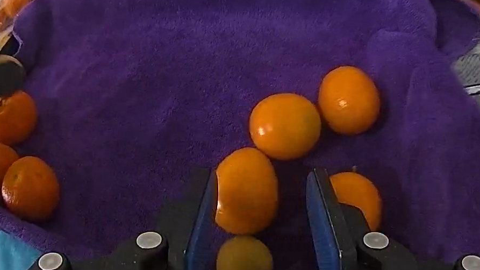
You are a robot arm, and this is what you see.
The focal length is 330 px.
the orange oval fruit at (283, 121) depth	14.8cm
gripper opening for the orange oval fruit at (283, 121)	3.3cm
